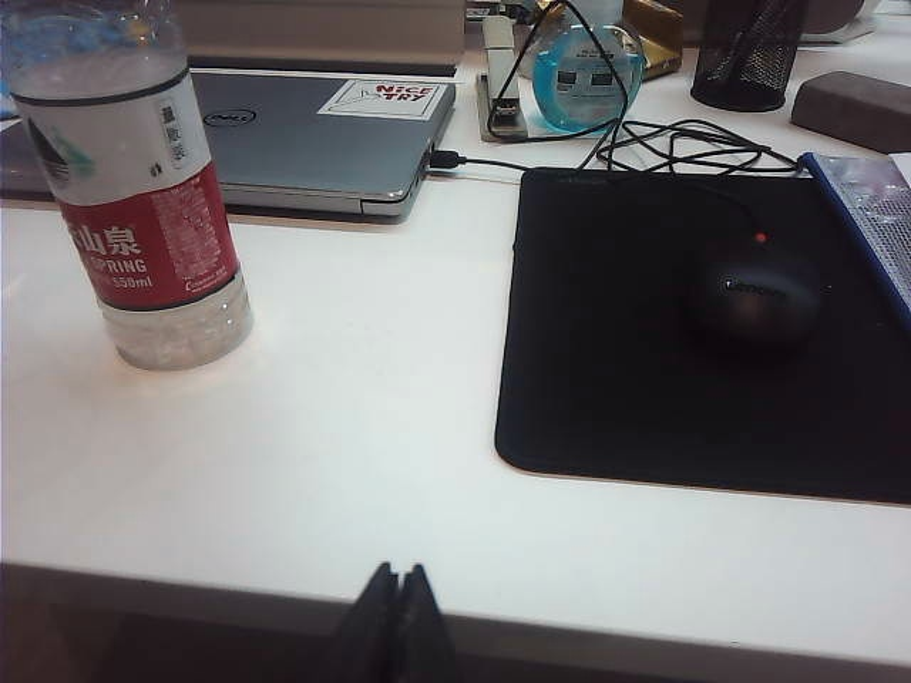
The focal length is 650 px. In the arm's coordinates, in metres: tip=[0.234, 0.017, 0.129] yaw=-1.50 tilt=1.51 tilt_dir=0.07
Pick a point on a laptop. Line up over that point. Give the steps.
Laptop: at (306, 135)
Going straight down, the gripper lands: below the picture
Gap right in the picture ≈ -0.114 m
Gap up in the picture ≈ 0.418 m
Picture right, in the arm's axes = (cos(yaw), sin(yaw)) = (cos(-1.50), sin(-1.50)) = (0.071, -0.997)
Picture up, in the arm's axes = (-sin(yaw), cos(yaw)) = (0.997, 0.071)
Move = gap right × picture right + gap up × picture up = -0.114 × (0.071, -0.997) + 0.418 × (0.997, 0.071) = (0.409, 0.143) m
Goal = tip + move = (0.234, 0.017) + (0.409, 0.143) = (0.643, 0.160) m
Distance to move = √(0.409² + 0.143²) = 0.433 m
Lined up to begin with (within 0.02 m)? 0.433 ≥ 0.02, so no
